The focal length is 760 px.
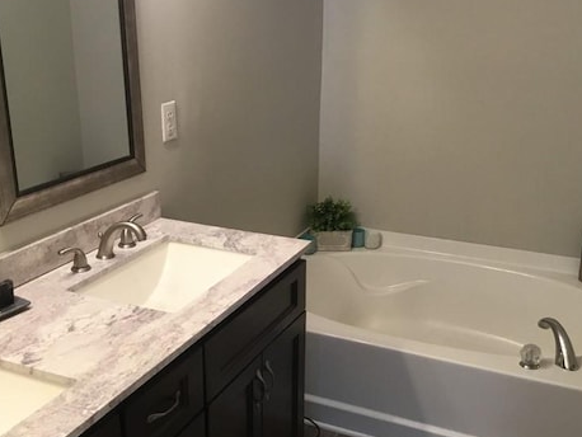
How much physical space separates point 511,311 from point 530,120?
0.77m

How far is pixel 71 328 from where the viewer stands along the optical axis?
4.99 ft

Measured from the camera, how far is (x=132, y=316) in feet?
5.14

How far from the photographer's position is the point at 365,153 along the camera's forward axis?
331 cm

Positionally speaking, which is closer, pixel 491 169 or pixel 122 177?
pixel 122 177

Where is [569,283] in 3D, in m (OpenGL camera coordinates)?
(1.09, -0.26, -2.98)

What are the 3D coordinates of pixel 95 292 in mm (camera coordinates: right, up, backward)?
(-478, -182, -1843)

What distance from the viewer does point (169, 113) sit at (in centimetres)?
225

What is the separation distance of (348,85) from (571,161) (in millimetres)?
949

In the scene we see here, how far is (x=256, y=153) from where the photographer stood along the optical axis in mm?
2802

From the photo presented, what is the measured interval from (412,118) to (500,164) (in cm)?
40

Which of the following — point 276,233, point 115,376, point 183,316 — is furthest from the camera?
point 276,233

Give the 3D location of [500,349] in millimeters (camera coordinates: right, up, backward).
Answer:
(841, -530, -3058)

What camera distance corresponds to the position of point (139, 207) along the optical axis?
7.05 ft

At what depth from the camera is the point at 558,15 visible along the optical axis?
285 cm

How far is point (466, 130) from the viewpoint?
3.10m

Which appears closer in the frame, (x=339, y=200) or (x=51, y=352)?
(x=51, y=352)

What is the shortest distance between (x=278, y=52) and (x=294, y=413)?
4.53ft

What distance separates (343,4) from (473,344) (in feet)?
4.90

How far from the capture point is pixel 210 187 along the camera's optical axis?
2.54 metres

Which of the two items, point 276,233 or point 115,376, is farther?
point 276,233

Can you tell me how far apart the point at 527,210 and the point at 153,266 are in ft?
5.60

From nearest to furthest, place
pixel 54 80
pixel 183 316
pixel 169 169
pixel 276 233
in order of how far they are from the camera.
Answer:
pixel 183 316 → pixel 54 80 → pixel 169 169 → pixel 276 233
